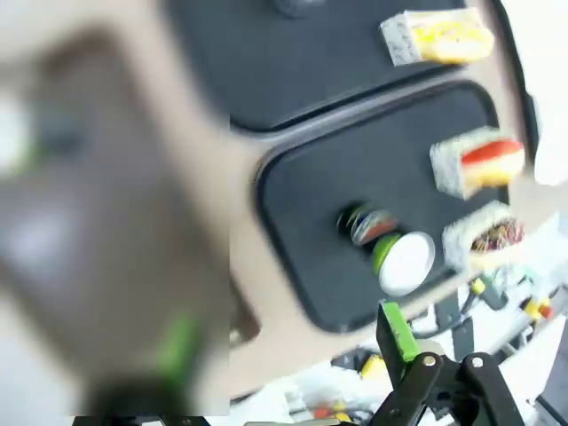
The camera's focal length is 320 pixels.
Between the spot at 250,148 and the spot at 334,402, the one lying at greater depth is the spot at 334,402.
The direct distance between the spot at 214,330 and the spot at 427,94 works out to 15.1 inches.
Out of the spot at 140,135 and the spot at 282,405, closest to the camera is the spot at 140,135.
In this image, the depth of the spot at 445,215 is roughly 15.5 inches.
The spot at 214,330 is at a depth of 14.7 inches.
The spot at 427,94 lies at roughly 13.0 inches from the camera.
